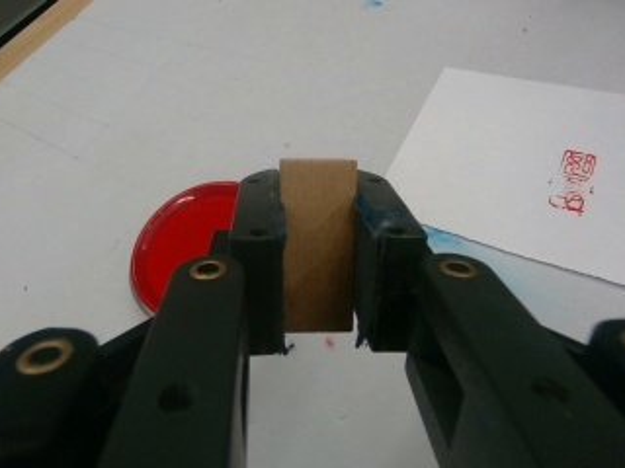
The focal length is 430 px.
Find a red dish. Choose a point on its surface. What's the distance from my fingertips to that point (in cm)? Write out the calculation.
Where the fingertips would meet: pixel (308, 215), depth ≈ 10.8 cm
Red dish: pixel (180, 238), depth ≈ 20.8 cm
Forward = object depth - fingertip depth = 20.8 - 10.8 = 10.0 cm
Right of the fingertips ≈ -5.8 cm
Down from the fingertips ≈ 0.7 cm
Total distance = √(forward² + right² + down²) = √(10.0² + (-5.8)² + 0.7²) = 11.6 cm
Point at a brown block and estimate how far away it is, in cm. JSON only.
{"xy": [319, 242], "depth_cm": 9.6}
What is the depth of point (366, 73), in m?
0.256
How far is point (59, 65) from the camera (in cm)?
34.8
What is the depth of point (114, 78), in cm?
31.9
